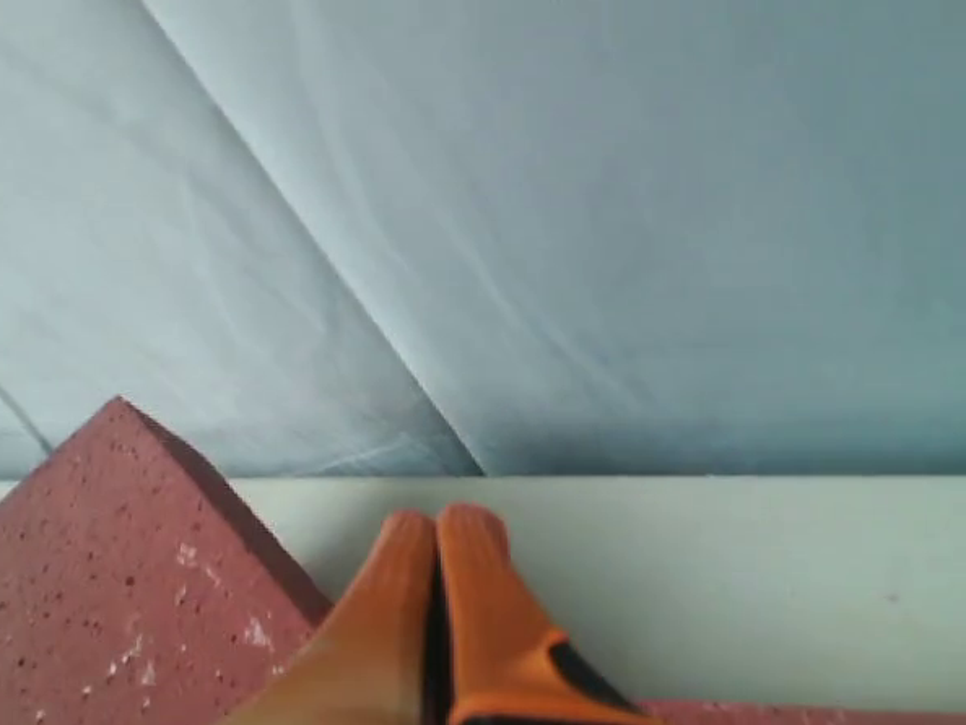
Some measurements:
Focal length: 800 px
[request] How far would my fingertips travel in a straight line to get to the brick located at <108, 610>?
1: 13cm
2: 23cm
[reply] 1
